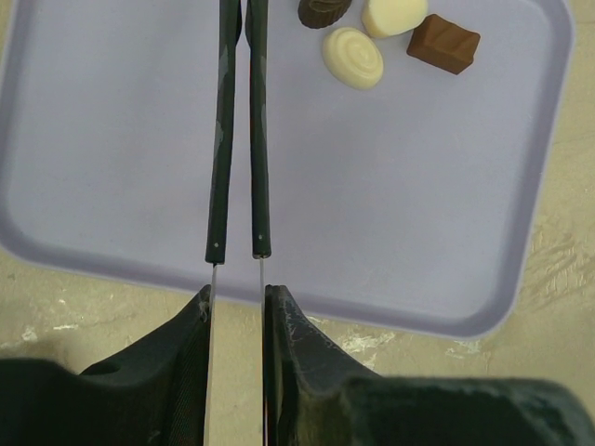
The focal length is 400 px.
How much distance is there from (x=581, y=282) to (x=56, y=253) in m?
0.33

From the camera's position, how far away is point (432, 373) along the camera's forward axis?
26.0 cm

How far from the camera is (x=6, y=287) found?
0.20 meters

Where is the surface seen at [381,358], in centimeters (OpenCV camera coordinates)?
(5.2, 8.4, 25.2)

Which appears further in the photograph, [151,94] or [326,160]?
[326,160]

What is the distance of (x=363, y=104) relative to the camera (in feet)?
0.78

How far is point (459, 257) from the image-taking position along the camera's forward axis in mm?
255

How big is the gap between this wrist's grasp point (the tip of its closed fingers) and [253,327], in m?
0.09

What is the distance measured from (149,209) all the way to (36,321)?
3.44 inches

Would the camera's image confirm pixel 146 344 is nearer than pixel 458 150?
Yes

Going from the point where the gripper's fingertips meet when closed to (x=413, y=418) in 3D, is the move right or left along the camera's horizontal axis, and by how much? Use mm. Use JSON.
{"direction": "right", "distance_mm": 27}

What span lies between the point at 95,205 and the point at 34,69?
7.7 centimetres

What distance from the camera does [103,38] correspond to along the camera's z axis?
0.21 meters

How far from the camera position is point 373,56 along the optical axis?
225 mm

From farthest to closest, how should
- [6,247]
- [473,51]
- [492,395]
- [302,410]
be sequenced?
1. [473,51]
2. [6,247]
3. [302,410]
4. [492,395]

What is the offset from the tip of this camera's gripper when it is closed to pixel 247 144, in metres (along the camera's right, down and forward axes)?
(-0.010, -0.071, 0.078)

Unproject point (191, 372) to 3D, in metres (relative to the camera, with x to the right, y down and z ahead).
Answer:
(-0.024, 0.034, 0.089)

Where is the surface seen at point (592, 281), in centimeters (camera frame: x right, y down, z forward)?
(19.9, 3.9, 28.1)

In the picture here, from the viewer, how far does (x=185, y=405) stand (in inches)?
3.29

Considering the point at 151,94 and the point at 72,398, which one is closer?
the point at 72,398

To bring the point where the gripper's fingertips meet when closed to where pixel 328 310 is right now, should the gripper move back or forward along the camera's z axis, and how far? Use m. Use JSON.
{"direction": "forward", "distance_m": 0.090}

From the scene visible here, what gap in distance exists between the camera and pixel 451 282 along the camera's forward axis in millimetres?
255

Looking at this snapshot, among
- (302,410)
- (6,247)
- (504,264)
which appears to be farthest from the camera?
(504,264)

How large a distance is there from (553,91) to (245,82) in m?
0.19

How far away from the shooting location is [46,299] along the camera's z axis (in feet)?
0.68

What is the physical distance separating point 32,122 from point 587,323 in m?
0.37

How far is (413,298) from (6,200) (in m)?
0.24
